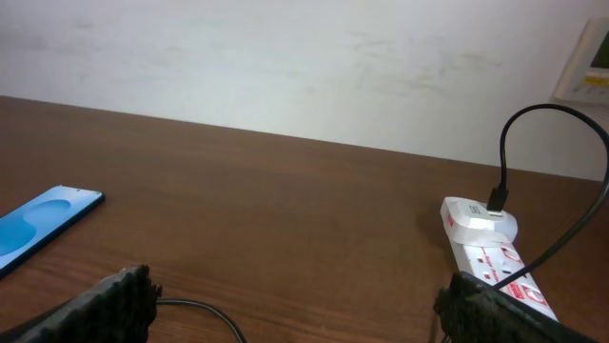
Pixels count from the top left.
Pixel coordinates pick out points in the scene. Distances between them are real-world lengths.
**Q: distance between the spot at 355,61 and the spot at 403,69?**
3.4 inches

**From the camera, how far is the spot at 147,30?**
23.3 inches

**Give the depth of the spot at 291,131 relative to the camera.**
25.2 inches

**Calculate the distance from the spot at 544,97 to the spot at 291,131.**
18.0 inches

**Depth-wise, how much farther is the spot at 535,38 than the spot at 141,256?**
6.5 inches

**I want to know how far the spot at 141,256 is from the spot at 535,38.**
25.4 inches

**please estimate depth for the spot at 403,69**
21.5 inches

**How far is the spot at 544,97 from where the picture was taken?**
20.8 inches

